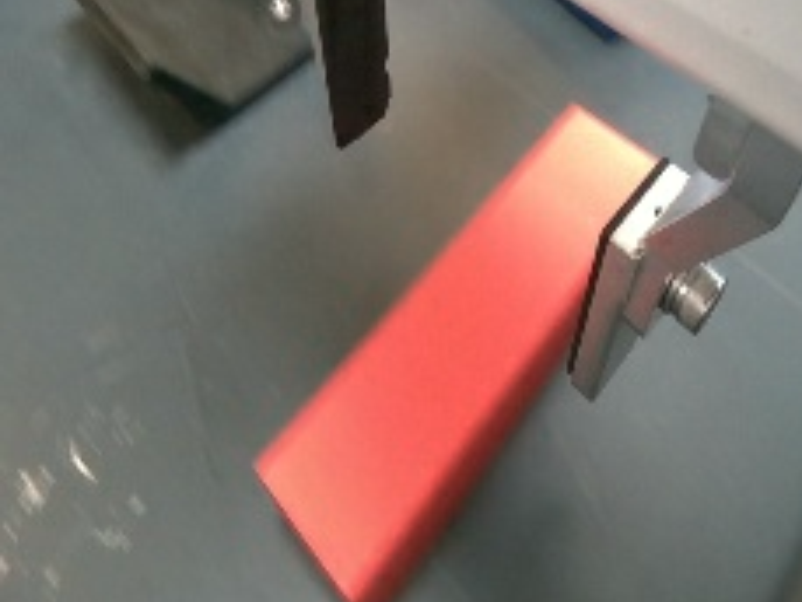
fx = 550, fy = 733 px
**Figure out the length of the red bar seen at column 383, row 456. (in m)**
about 0.149 meters

